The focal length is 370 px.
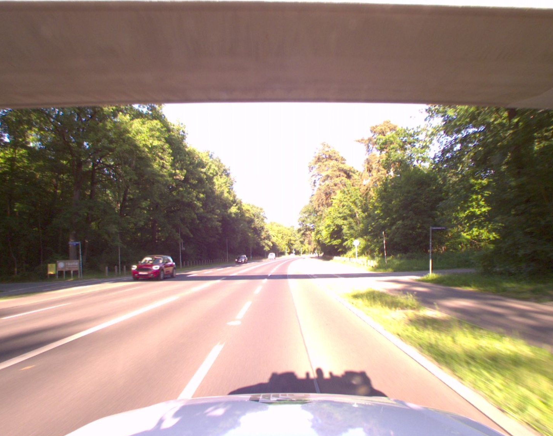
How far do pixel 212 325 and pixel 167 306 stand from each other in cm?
379

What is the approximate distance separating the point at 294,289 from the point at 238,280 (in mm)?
7187

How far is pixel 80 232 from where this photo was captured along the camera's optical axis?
101 feet

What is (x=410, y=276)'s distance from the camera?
896 inches

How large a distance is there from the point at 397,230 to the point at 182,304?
31.2m

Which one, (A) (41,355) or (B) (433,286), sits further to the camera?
(B) (433,286)

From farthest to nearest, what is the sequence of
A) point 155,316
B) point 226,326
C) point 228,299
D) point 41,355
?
1. point 228,299
2. point 155,316
3. point 226,326
4. point 41,355

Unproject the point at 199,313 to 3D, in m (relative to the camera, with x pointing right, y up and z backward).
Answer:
(-2.04, -2.52, -9.68)

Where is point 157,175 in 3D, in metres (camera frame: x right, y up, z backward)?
(-9.78, 3.37, -30.86)

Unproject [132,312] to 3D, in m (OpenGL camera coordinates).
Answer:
(-3.95, -2.58, -10.01)

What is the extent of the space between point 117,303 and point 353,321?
7.97 meters

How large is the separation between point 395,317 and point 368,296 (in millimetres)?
3565

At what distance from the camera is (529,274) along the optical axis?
1415 cm

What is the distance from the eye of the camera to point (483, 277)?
641 inches

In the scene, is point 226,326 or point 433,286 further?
point 433,286

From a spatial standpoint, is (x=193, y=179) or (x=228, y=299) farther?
(x=193, y=179)

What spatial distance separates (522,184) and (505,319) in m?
7.83

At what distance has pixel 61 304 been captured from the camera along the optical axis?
38.6ft

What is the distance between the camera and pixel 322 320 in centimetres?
845

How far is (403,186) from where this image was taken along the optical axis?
42880 millimetres

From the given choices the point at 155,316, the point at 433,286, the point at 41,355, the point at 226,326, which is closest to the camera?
the point at 41,355

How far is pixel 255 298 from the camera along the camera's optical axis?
42.2 ft

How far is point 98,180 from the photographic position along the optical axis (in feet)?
145
